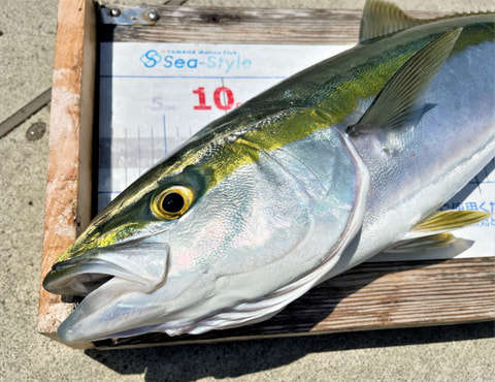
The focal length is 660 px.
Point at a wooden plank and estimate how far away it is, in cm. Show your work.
Pixel: (248, 27)
Opposite edges: (108, 27), (433, 14)
Apparent span = √((433 − 108)² + (27 − 14)²) = 325 px
Physical span ≈ 26.5 cm
Distance = focal length × physical span ÷ apparent span = 660 × 26.5 ÷ 325 = 53.8 cm
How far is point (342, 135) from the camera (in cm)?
38.9
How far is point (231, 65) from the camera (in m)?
0.526
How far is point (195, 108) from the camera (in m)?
0.506
